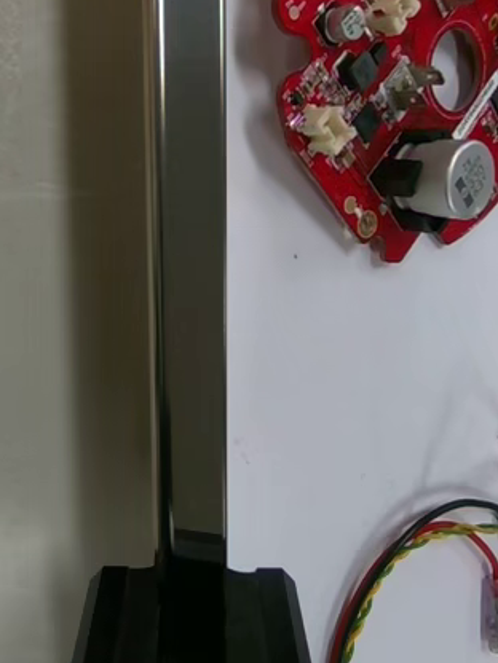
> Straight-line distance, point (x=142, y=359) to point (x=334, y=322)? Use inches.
1.8
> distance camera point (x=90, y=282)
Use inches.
4.5
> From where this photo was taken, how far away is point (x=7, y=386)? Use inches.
4.3
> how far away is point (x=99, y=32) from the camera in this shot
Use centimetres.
10.7
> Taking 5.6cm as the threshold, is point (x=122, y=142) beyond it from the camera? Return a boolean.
True
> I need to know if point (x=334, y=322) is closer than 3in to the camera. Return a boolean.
False
